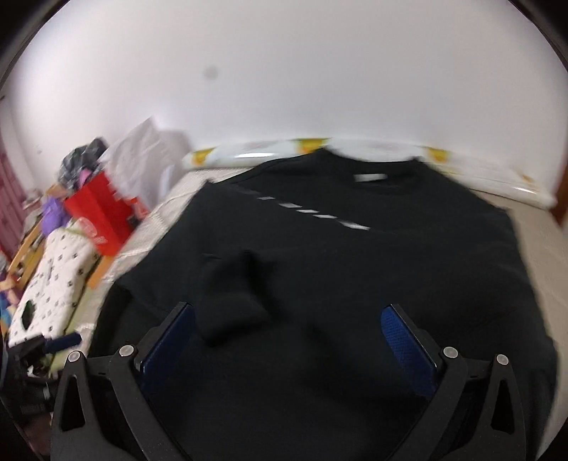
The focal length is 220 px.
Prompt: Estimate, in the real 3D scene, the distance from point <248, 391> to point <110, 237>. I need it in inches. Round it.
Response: 26 in

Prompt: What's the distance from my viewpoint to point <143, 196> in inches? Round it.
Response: 17 in

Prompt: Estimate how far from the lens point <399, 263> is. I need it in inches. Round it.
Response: 9 in

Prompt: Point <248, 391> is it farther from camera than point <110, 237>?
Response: no

